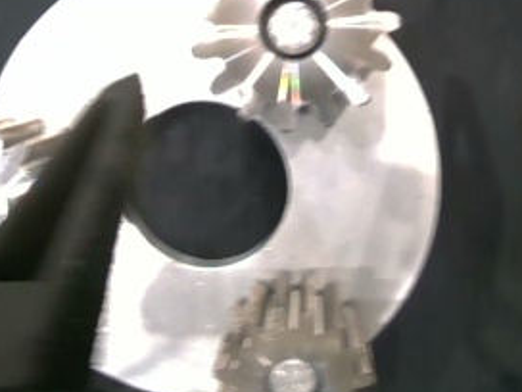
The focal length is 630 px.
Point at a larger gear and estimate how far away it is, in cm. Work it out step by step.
Position in the image: (294, 383)
Edges: (215, 359), (371, 359)
Size in pixels = 371 - 215 = 156 px
Real size ≈ 3.9 cm
Distance = focal length · real size / size in pixels = 630 · 3.9 / 156 = 15.8 cm
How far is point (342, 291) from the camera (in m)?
0.18
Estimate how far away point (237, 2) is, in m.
0.13
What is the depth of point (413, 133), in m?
0.18
